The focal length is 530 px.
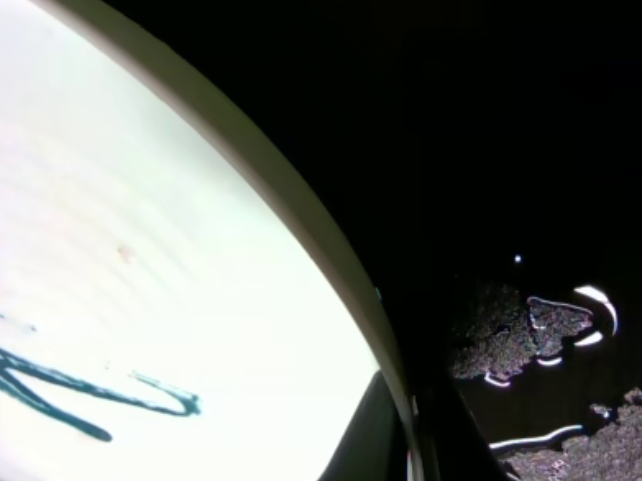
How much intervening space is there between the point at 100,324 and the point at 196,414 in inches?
1.17

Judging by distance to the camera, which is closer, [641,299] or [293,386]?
[641,299]

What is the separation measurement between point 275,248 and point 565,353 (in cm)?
5.4

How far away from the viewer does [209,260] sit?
0.345ft

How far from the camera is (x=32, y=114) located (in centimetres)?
10.2

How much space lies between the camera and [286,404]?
118 mm

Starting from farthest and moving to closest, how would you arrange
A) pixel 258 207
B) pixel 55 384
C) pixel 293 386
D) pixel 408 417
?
pixel 55 384, pixel 293 386, pixel 258 207, pixel 408 417

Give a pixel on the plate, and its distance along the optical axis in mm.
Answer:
(92, 251), 116 mm

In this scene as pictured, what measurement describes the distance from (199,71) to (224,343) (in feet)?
0.186

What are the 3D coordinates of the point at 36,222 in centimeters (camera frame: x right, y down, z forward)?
(-5.7, -0.4, 11.7)

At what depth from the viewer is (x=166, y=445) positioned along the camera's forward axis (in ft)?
0.465

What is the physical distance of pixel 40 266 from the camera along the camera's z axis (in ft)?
0.406

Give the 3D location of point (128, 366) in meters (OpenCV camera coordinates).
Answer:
(-0.043, 0.029, 0.130)

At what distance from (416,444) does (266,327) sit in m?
0.047

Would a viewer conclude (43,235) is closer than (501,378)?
No

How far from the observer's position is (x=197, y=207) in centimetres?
9.9

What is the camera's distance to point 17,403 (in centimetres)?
15.4

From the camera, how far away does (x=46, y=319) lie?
0.433 ft
